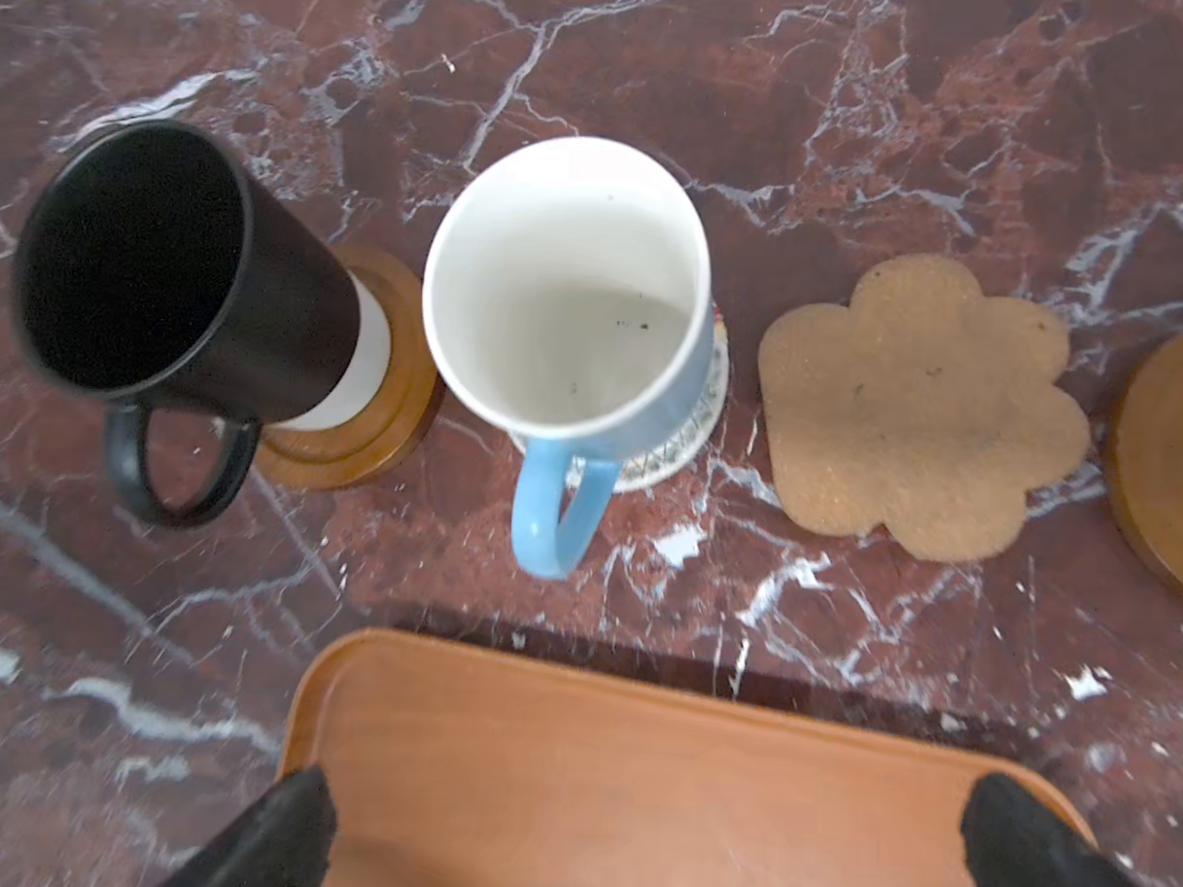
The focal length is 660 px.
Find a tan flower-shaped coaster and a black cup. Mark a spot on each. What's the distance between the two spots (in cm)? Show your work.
Tan flower-shaped coaster: at (918, 411), depth ≈ 26.3 cm
Black cup: at (186, 302), depth ≈ 27.2 cm
Difference in the image plane ≈ 30.1 cm
Depth difference = 27.2 − 26.3 = 0.9 cm
Total distance = √(difference in the image plane² + depth difference²) = √(30.1² + 0.9²) = 30.1 cm
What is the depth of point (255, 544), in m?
0.31
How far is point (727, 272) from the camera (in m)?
0.29
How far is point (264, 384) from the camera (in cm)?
23.7
